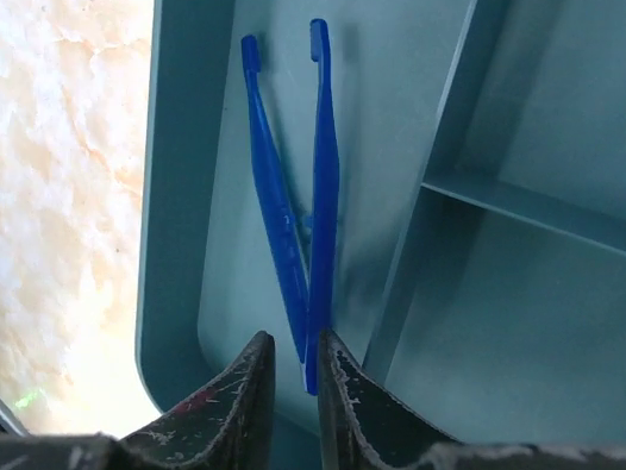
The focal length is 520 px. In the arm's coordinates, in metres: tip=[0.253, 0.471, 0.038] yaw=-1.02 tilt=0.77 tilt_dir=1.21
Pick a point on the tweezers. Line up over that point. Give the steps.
Tweezers: pixel (325, 161)
Where the gripper would land: (298, 340)
Gap right in the picture ≈ 0.004 m
Gap up in the picture ≈ 0.051 m
Picture right, in the arm's axes = (cos(yaw), sin(yaw)) = (cos(-1.02), sin(-1.02)) = (0.523, -0.852)
Picture up, in the arm's axes = (-sin(yaw), cos(yaw)) = (0.852, 0.523)
Move = gap right · picture right + gap up · picture up = 0.004 · (0.523, -0.852) + 0.051 · (0.852, 0.523) = (0.046, 0.023) m
Goal = tip + move = (0.253, 0.471) + (0.046, 0.023) = (0.299, 0.494) m
Distance to move = √(0.046² + 0.023²) = 0.051 m
Already lined up (within 0.02 m)? 0.051 ≥ 0.02, so no
